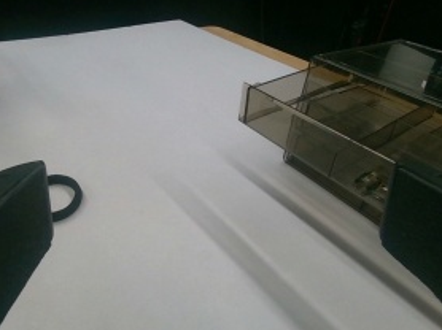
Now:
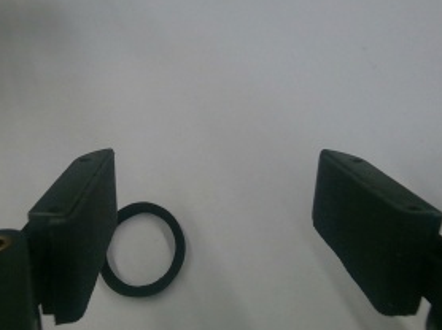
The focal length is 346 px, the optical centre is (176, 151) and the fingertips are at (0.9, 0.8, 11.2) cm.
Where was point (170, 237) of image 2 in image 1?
[71, 192]
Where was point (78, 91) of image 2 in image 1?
[7, 131]
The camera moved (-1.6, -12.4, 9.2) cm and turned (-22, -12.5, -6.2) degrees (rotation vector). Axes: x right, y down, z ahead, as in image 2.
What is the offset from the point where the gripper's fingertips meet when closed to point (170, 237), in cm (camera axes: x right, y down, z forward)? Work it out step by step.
Same point in image 1: (71, 192)
Lens distortion: small
Corrected for the turn = (71, 192) rotated by (22, 12.5, 6.2) degrees = (152, 50)
Parallax in y = 50 - 237 = -187 px
Pixels from centre = 50 - 151 = -101 px
Depth = (focal length · move down - pixels from centre · move ahead) / parallax = (346 · (-12.4) - (-101) · 9.2) / (-187) = (-4290.4 - (-929.2)) / (-187) = -3361.2 / (-187) = 18.0 cm
Right of the camera = (x - centre x) · depth / focal length = (170 - 176) · 18.0 / 346 = -0.3 cm
Down from the camera = (y - centre y) · depth / focal length = (237 - 151) · 18.0 / 346 = 4.5 cm
From the fingertips = (right, down, depth) - fingertips = (-0.3, 4.5, 18.0) - (0.9, 0.8, 11.2) = (-1.2, 3.7, 6.8) cm
Is that point where the fingertips would close? no
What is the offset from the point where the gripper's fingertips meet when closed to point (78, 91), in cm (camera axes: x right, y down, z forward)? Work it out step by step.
Same point in image 1: (7, 131)
Lens distortion: small
Corrected for the turn = (7, 131) rotated by (22, 12.5, 6.2) degrees = (91, -21)
Parallax in y = -21 - 91 = -112 px
Pixels from centre = -21 - 151 = -172 px
Depth = (focal length · move down - pixels from centre · move ahead) / parallax = (346 · (-12.4) - (-172) · 9.2) / (-112) = (-4290.4 - (-1582.4)) / (-112) = -2708 / (-112) = 24.2 cm
Right of the camera = (x - centre x) · depth / focal length = (78 - 176) · 24.2 / 346 = -6.9 cm
Down from the camera = (y - centre y) · depth / focal length = (91 - 151) · 24.2 / 346 = -4.2 cm
From the fingertips = (right, down, depth) - fingertips = (-6.9, -4.2, 24.2) - (0.9, 0.8, 11.2) = (-7.8, -5.0, 13.0) cm
Is that point where the fingertips would close? no
